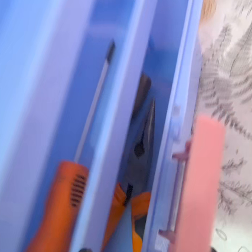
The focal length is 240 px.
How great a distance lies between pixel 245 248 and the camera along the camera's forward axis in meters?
0.156

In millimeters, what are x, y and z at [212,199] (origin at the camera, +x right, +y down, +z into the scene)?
(28, 22, 76)

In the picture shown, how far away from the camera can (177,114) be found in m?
0.126

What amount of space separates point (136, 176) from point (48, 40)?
0.122 metres

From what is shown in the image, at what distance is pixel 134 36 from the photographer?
0.128 m

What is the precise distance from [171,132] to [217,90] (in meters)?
0.094

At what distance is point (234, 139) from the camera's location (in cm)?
17.9

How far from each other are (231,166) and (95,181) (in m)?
0.113

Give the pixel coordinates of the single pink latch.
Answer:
(197, 199)

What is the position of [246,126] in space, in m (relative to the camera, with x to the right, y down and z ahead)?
(0.093, 0.000, 0.179)

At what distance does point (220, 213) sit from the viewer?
0.554 feet

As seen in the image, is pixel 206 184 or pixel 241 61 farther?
pixel 241 61

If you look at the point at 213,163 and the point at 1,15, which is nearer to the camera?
the point at 213,163

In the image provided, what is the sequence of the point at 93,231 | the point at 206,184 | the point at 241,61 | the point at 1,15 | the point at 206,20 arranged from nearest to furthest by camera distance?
the point at 206,184 < the point at 93,231 < the point at 1,15 < the point at 241,61 < the point at 206,20

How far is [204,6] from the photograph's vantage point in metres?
0.226

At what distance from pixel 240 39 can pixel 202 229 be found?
179mm

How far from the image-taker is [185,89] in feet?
0.421

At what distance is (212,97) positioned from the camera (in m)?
0.196
